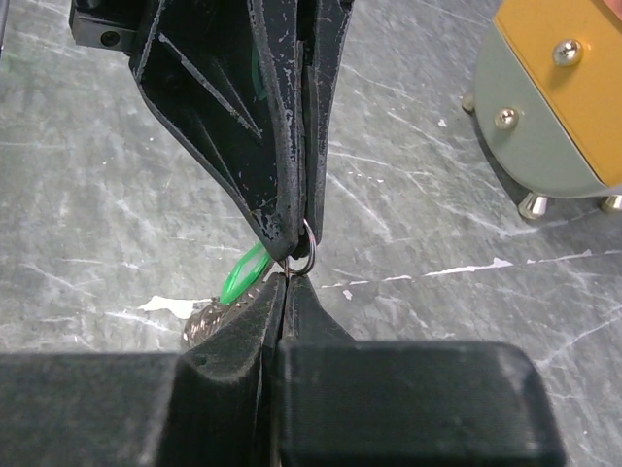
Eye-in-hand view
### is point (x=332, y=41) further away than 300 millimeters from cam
no

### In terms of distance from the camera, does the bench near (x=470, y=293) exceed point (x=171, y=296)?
yes

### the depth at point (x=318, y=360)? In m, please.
Point (x=318, y=360) sits about 0.033 meters away.

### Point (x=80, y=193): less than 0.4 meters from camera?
yes

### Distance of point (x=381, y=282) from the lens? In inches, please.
Somewhere near 13.6 inches.

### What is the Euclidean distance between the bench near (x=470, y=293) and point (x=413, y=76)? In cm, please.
That's roughly 28.4 centimeters.

